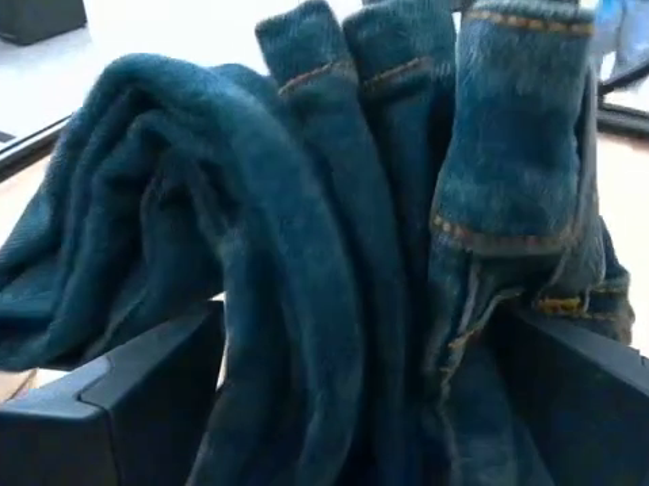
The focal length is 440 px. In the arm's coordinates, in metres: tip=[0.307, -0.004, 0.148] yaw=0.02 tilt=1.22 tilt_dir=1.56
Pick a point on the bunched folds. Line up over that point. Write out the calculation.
Bunched folds: pixel (333, 229)
Where the gripper would land: (364, 322)
Offset right in the picture ≈ -0.011 m
Offset up in the picture ≈ -0.004 m
Picture right, in the arm's axes = (cos(yaw), sin(yaw)) = (cos(0.02), sin(0.02)) = (1.000, 0.020)
Picture up, in the arm's axes = (-sin(yaw), cos(yaw)) = (-0.020, 1.000)
Move = offset right × picture right + offset up × picture up = -0.011 × (1.000, 0.020) + (-0.004) × (-0.020, 1.000) = (-0.011, -0.004) m
Goal = tip + move = (0.307, -0.004) + (-0.011, -0.004) = (0.296, -0.008) m
Length of the move = √((-0.011)² + (-0.004)²) = 0.012 m
Already lined up (within 0.02 m)? 0.012 < 0.02, so yes
